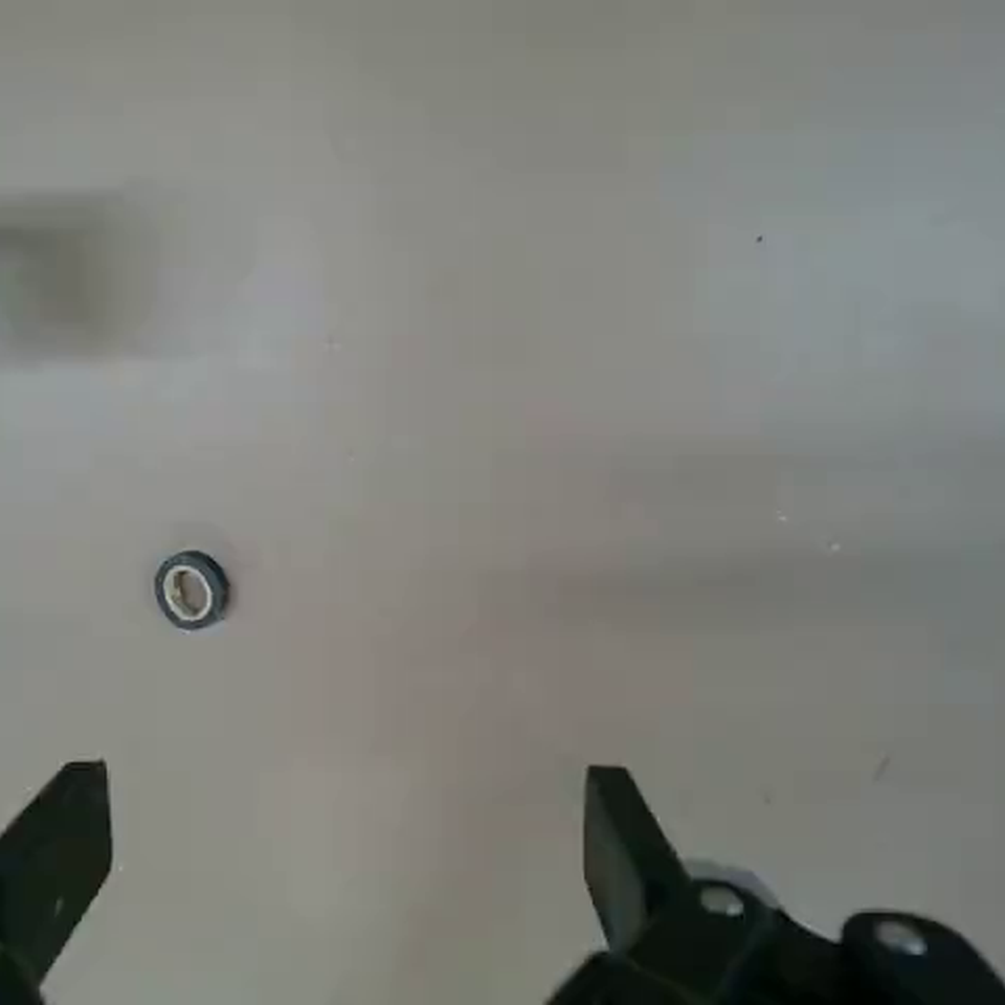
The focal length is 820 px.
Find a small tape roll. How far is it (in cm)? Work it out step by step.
Pixel: (187, 591)
Edge pixels: (191, 551), (191, 629)
Span in pixels = 629 - 551 = 78 px
Actual span ≈ 5.7 cm
Depth = focal length · actual span / span in pixels = 820 · 5.7 / 78 = 59.9 cm
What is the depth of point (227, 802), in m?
0.628
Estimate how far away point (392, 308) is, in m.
0.564
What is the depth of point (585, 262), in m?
0.553
